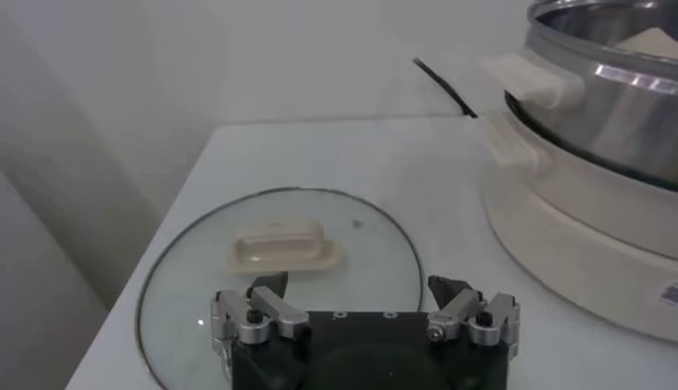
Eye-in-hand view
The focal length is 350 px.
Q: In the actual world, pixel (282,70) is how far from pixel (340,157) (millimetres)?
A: 177 mm
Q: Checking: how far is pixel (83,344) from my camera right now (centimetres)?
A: 67 cm
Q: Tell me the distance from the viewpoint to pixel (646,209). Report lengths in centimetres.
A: 25 cm
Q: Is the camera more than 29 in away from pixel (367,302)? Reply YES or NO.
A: NO
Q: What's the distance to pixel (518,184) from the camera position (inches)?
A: 13 in
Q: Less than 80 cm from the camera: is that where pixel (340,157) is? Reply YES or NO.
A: YES
